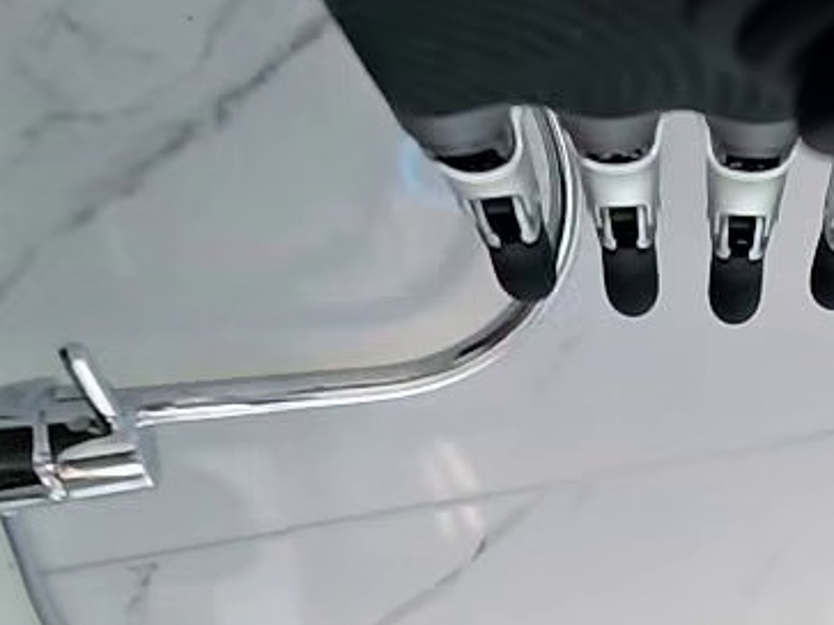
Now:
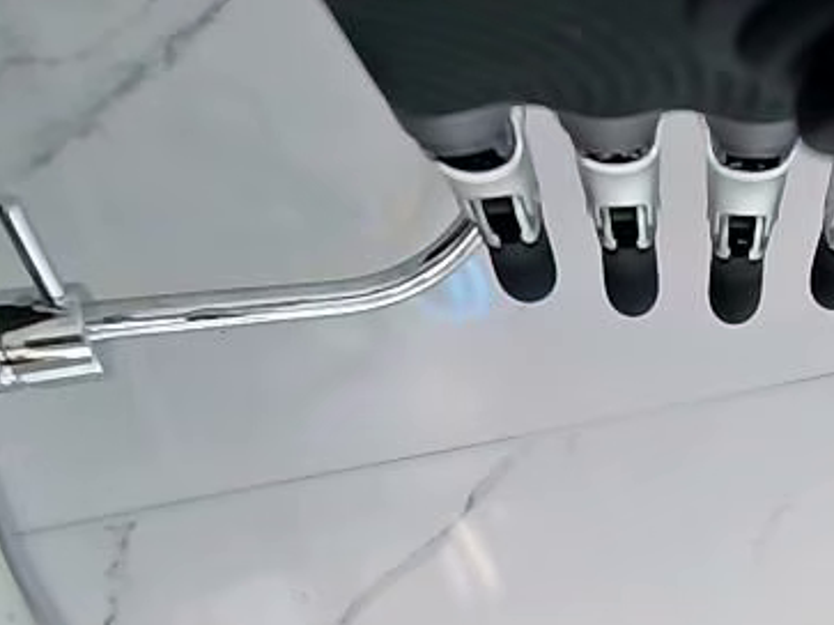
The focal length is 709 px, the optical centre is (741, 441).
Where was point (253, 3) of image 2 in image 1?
[306, 66]
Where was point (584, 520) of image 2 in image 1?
[589, 561]
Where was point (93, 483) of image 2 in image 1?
[117, 528]
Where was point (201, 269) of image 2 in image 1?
[238, 328]
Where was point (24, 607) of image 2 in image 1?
out of view
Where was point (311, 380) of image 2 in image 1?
[338, 432]
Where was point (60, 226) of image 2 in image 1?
[98, 284]
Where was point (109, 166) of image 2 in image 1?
[151, 226]
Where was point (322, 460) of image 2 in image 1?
[343, 507]
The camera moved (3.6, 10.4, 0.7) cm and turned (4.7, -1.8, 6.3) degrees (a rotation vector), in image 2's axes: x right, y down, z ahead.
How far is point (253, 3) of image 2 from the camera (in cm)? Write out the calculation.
Match in image 1: (306, 66)
Lens distortion: small
With the camera's turn undone = (306, 66) rotated by (-4.7, 1.8, -6.3) degrees = (318, 189)
Disparity in y = 189 - 3 = 186 px
Pixels from centre = 189 - 441 = -252 px
Depth = (focal length · move down - pixels from centre · move ahead) / disparity = (709 · 10.4 - (-252) · 0.7) / 186 = (7373.6 - (-176.4)) / 186 = 7550 / 186 = 40.6 cm
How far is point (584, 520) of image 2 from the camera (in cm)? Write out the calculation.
Match in image 1: (589, 561)
Lens distortion: small
With the camera's turn undone = (589, 561) rotated by (-4.7, 1.8, -6.3) degrees = (627, 636)
Disparity in y = 636 - 520 = 116 px
Pixels from centre = 636 - 441 = 195 px
Depth = (focal length · move down - pixels from centre · move ahead) / disparity = (709 · 10.4 - 195 · 0.7) / 116 = (7373.6 - 136.5) / 116 = 7237.1 / 116 = 62.4 cm
